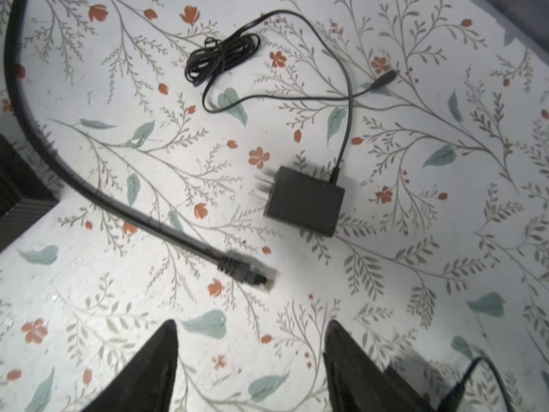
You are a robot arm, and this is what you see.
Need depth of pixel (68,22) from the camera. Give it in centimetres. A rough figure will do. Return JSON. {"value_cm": 17}
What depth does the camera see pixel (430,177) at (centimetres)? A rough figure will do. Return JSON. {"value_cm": 21}
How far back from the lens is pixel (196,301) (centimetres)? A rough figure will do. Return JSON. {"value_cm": 17}
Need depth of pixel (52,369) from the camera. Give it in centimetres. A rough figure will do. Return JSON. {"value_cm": 15}
